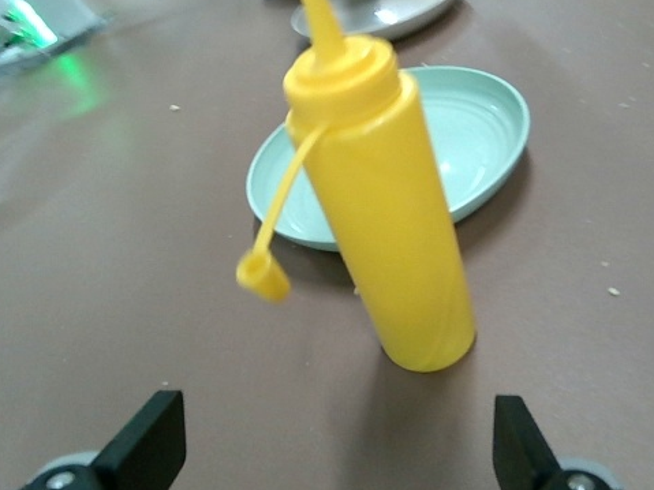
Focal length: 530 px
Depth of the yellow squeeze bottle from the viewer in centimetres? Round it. The yellow squeeze bottle is at a depth of 17 centimetres.
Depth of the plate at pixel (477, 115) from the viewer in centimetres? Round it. The plate at pixel (477, 115) is at a depth of 38 centimetres.
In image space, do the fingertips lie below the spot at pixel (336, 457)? No.
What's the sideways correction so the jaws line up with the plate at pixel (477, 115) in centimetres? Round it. The left-right offset of the plate at pixel (477, 115) with respect to the end effector is 8 centimetres right.
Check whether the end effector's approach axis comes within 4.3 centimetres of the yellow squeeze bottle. No.
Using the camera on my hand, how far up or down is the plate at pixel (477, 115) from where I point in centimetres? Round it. The up/down move of the end effector in its own frame that lines it up with the plate at pixel (477, 115) is 11 centimetres up.
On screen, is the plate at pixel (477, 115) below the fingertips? No.
